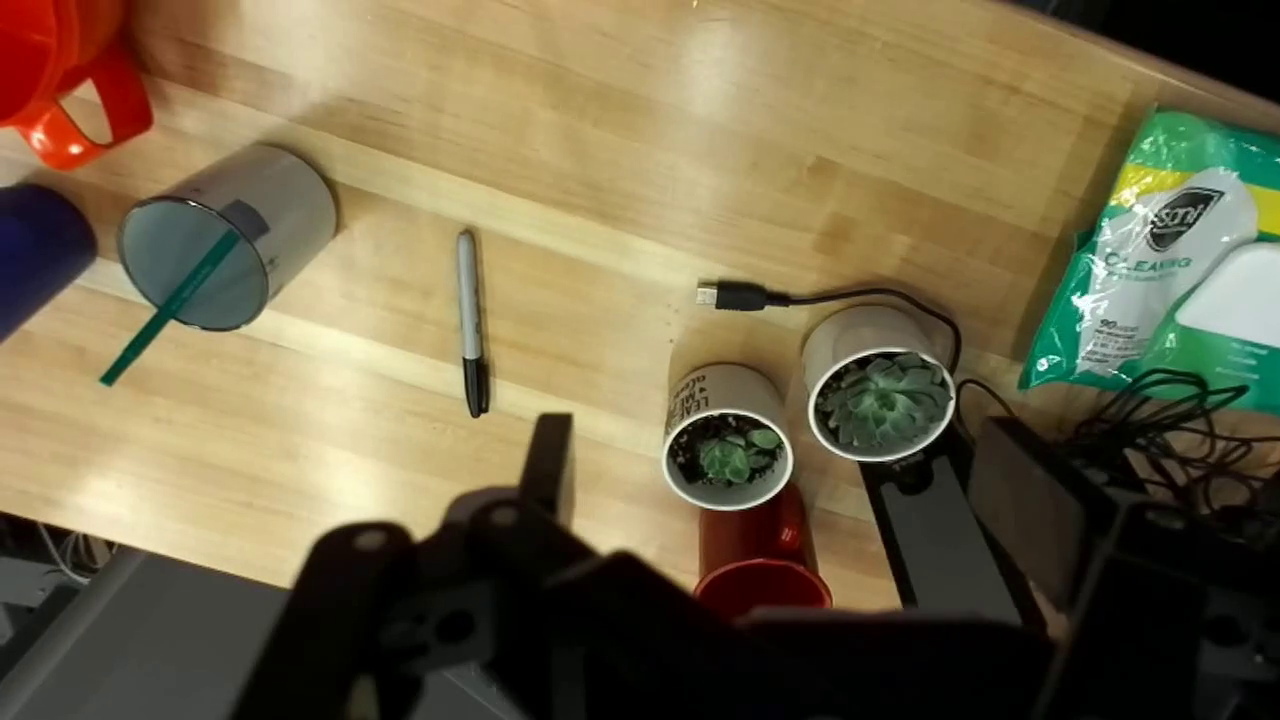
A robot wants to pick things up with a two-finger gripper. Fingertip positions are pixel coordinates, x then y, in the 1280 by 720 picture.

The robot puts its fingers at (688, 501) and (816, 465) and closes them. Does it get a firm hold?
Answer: No

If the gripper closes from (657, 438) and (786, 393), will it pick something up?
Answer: Yes

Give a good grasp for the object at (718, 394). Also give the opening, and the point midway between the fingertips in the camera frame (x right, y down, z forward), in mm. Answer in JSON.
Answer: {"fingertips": [[656, 425], [796, 423]], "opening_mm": 90, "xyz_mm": [55, 41, 475]}

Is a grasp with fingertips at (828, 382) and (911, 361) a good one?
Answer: No

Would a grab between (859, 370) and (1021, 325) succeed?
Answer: No

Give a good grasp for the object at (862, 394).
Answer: [[795, 394], [947, 349]]

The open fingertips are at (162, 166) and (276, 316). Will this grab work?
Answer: Yes

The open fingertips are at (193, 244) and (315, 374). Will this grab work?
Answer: No

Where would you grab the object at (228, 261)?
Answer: [[136, 182], [272, 323]]

